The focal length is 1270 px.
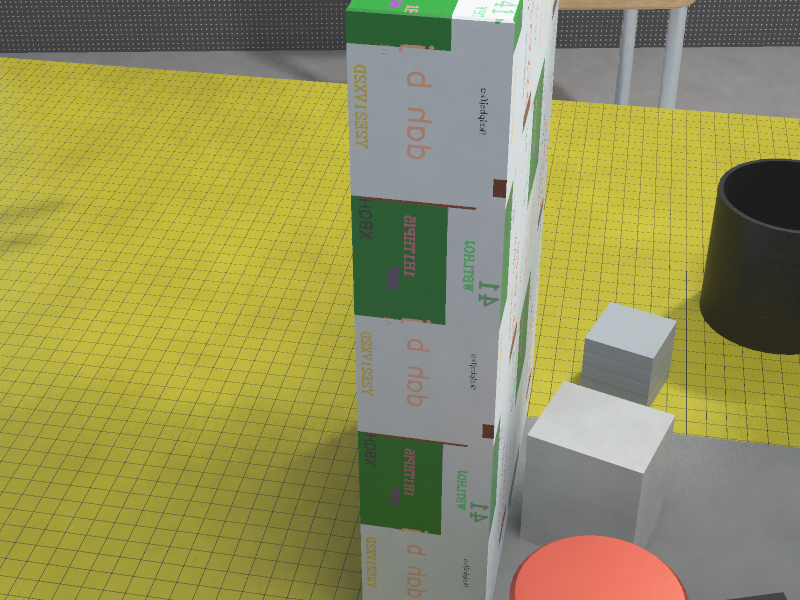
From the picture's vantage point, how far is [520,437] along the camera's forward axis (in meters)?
0.696

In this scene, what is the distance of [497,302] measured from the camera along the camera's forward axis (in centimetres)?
47.7

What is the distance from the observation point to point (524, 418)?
71.3 cm

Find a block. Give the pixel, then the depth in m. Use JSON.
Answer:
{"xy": [594, 468], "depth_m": 0.599}

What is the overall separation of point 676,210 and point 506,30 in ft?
1.745

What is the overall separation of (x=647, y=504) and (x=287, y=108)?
1.814 feet

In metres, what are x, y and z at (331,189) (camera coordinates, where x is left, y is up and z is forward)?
(0.051, 0.082, 0.947)

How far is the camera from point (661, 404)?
74.0 cm

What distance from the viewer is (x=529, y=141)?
0.528 metres

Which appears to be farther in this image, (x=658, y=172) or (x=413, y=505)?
(x=658, y=172)

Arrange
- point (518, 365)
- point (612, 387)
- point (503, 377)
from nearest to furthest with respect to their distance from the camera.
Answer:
point (503, 377), point (518, 365), point (612, 387)

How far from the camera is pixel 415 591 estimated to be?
22.65 inches

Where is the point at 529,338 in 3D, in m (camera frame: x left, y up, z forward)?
(-0.069, -0.020, 0.677)

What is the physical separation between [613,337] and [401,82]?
0.331 metres

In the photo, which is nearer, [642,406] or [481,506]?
[481,506]

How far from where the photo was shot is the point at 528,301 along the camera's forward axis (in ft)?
2.085

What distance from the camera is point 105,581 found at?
630mm

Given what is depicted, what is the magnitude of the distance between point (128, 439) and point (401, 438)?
247mm
